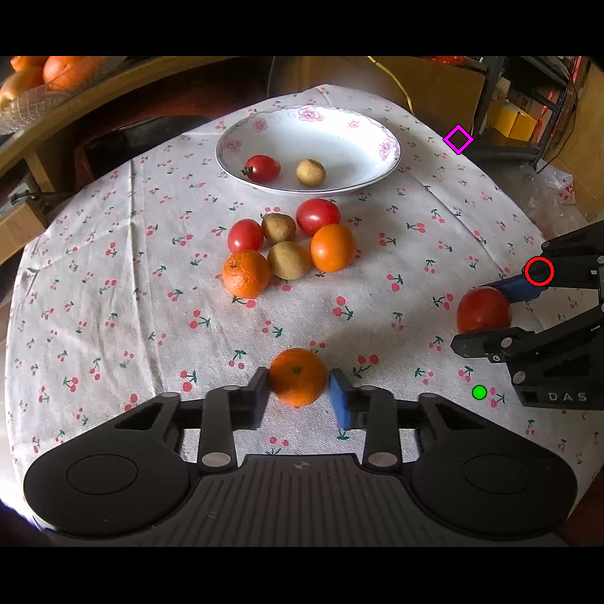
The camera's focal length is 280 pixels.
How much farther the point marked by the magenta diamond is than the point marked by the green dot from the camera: 328 millimetres.
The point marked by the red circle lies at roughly 131 millimetres from the camera.
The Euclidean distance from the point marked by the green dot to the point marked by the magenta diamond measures 605 millimetres.
